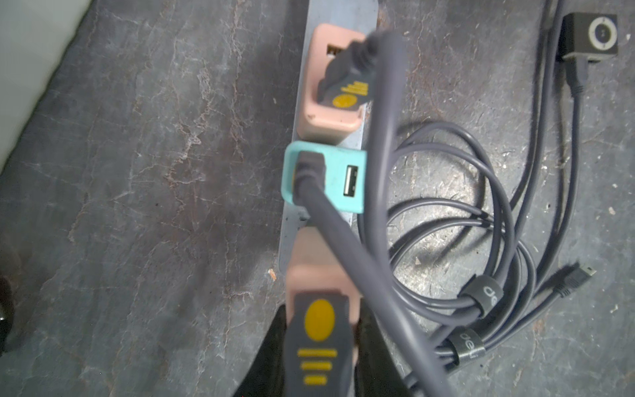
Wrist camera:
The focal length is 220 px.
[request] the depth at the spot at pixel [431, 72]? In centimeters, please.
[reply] 17.0 cm.
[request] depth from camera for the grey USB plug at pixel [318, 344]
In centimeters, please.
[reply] 6.1 cm.
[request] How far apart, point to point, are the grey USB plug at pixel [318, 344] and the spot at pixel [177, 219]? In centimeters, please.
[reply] 14.7 cm.
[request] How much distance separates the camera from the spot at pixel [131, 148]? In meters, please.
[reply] 0.159 m.
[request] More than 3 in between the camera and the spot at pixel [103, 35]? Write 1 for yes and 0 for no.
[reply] 1
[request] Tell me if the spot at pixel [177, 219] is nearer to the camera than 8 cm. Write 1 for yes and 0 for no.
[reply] 0
